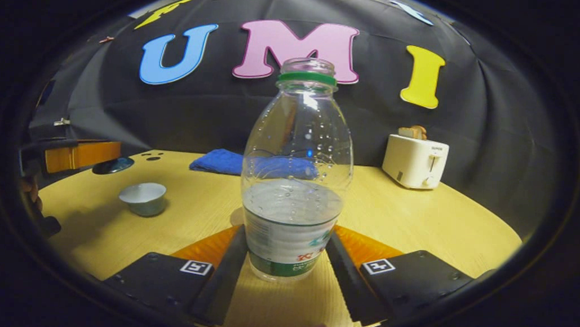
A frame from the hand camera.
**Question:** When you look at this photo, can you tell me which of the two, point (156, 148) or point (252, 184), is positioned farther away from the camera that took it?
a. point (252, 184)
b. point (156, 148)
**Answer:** b

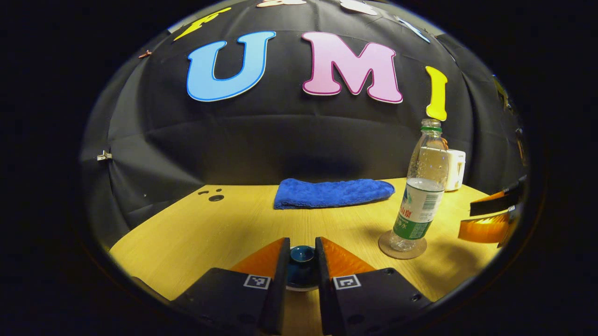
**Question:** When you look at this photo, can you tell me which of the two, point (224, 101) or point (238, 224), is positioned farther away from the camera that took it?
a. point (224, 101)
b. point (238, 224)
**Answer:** a

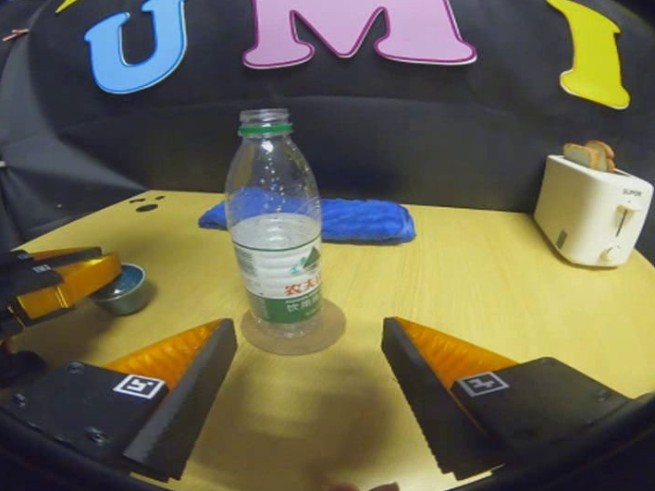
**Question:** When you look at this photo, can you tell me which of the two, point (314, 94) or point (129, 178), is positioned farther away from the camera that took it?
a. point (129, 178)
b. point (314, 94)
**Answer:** a

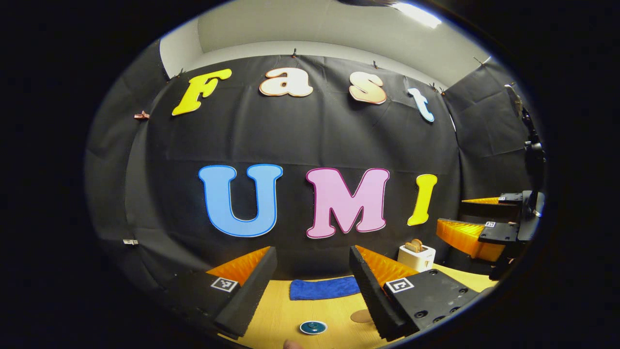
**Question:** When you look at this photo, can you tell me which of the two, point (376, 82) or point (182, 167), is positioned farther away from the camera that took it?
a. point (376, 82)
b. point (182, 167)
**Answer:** a

